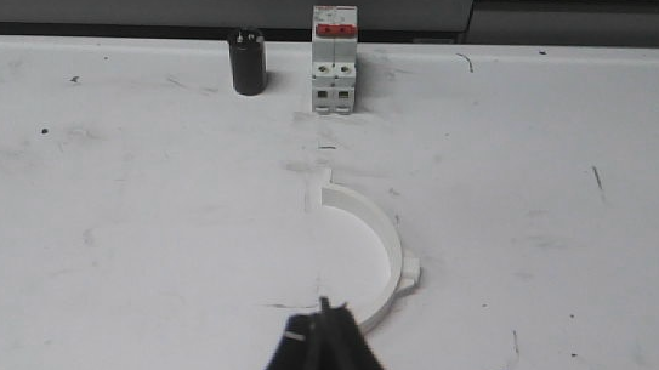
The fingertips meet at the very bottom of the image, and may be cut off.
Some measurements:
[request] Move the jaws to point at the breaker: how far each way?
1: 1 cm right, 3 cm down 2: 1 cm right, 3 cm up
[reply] 2
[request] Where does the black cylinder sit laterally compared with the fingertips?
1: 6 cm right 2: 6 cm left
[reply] 2
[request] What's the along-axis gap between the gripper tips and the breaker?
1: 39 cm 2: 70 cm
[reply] 1
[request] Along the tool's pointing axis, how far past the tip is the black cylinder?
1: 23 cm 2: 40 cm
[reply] 2
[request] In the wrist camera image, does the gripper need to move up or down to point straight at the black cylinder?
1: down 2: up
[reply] 2
